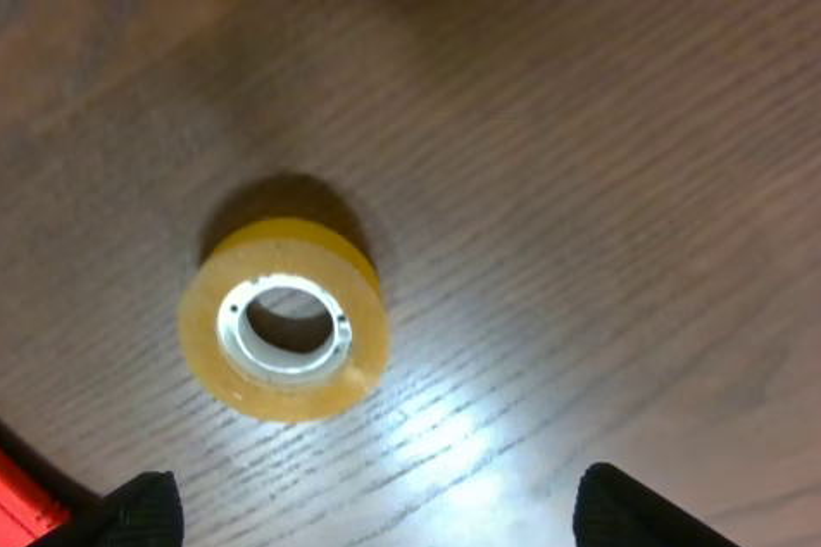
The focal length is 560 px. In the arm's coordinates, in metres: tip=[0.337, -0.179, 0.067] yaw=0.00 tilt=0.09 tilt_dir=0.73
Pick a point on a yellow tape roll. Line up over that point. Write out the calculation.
Yellow tape roll: pixel (288, 387)
Going straight down, the gripper lands at: (359, 355)
Error right in the picture ≈ -0.020 m
Error up in the picture ≈ -0.010 m
Picture right, in the arm's axes = (cos(yaw), sin(yaw)) = (cos(0.00), sin(0.00)) = (1.000, 0.000)
Picture up, in the arm's axes = (-sin(yaw), cos(yaw)) = (0.000, 1.000)
Move = error right × picture right + error up × picture up = -0.020 × (1.000, 0.000) + (-0.010) × (0.000, 1.000) = (-0.020, -0.010) m
New position = tip + move = (0.337, -0.179) + (-0.020, -0.010) = (0.317, -0.189) m
Distance to move = √((-0.020)² + (-0.010)²) = 0.022 m
Lined up already (within 0.02 m)? 0.022 ≥ 0.02, so no
